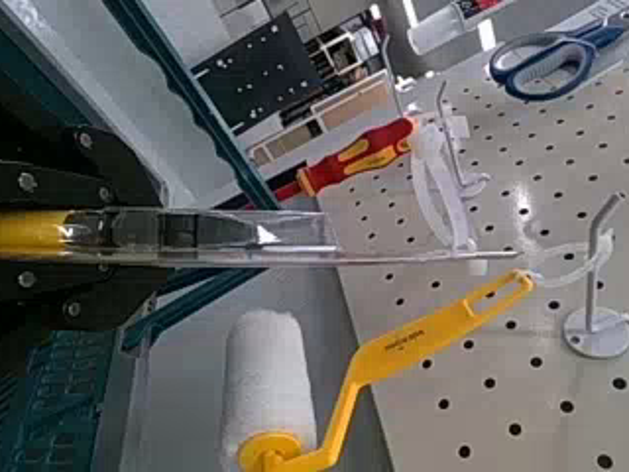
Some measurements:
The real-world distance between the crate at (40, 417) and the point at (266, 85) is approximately 4482 mm.
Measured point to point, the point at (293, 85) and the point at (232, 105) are 659 mm apart.
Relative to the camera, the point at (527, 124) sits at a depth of 393 mm.
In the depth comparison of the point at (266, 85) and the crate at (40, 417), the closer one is the crate at (40, 417).
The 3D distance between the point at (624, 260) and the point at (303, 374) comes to 208 mm.
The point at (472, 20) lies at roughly 432 mm from the camera.
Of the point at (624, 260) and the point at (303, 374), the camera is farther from the point at (624, 260).
